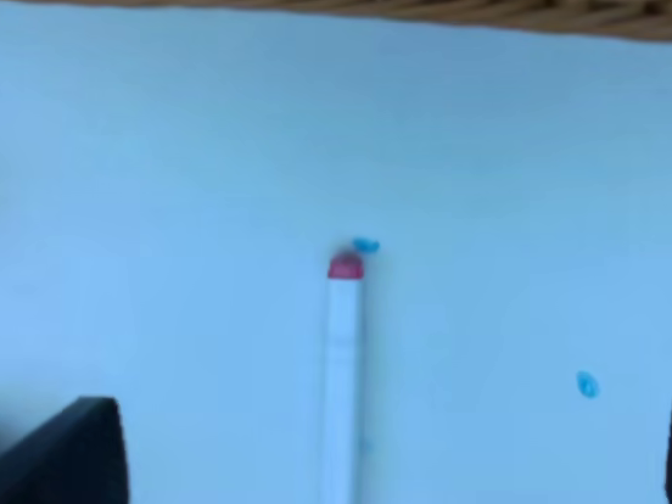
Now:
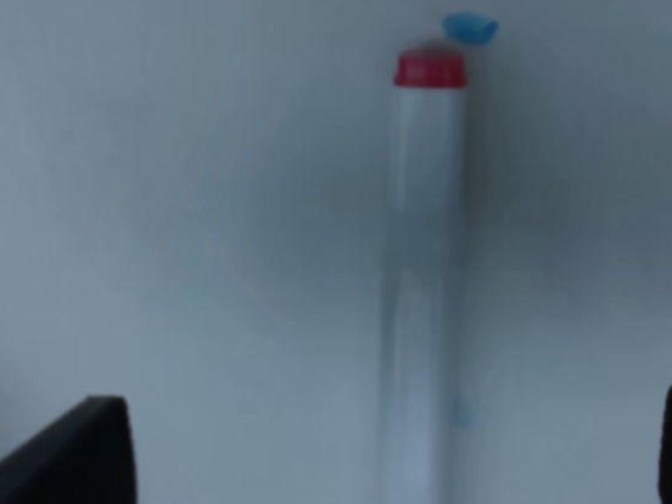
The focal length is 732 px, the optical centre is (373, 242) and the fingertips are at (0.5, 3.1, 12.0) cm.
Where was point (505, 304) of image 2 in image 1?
[390, 384]
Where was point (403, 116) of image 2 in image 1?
[332, 292]
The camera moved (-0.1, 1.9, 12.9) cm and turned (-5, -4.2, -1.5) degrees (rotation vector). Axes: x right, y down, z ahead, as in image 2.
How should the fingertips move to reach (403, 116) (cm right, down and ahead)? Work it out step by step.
Same point in image 1: (332, 292)
Lens distortion: small
With the camera's turn undone = (332, 292) rotated by (5, 4.2, 1.5) degrees = (385, 228)
Disparity in y = 228 - 116 = 112 px
Pixels from centre = 228 - 242 = -14 px
Depth = (focal length · move down - pixels from centre · move ahead) / disparity = (732 · 1.9 - (-14) · 12.9) / 112 = (1390.8 - (-180.6)) / 112 = 1571.4 / 112 = 14.0 cm
Right of the camera = (x - centre x) · depth / focal length = (403 - 373) · 14.0 / 732 = 0.6 cm
Down from the camera = (y - centre y) · depth / focal length = (116 - 242) · 14.0 / 732 = -2.4 cm
Offset = (right, down, depth) - fingertips = (0.6, -2.4, 14.0) - (0.5, 3.1, 12.0) = (0.1, -5.5, 2.0) cm
Would the fingertips close on that exact spot? no
